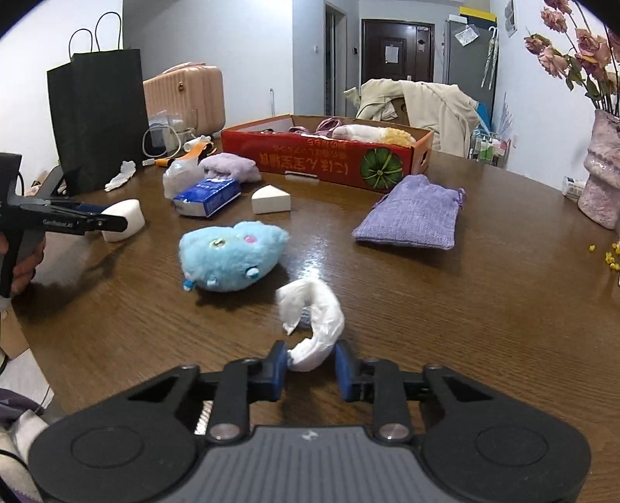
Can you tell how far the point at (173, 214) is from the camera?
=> The distance between the lens and the point at (173, 214) is 13.4 inches.
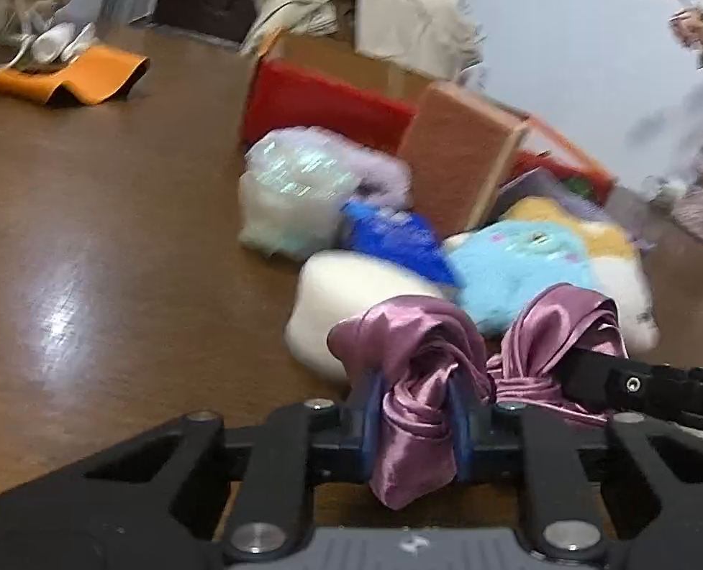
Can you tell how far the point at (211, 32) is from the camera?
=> The distance between the lens and the point at (211, 32) is 170.2 inches.
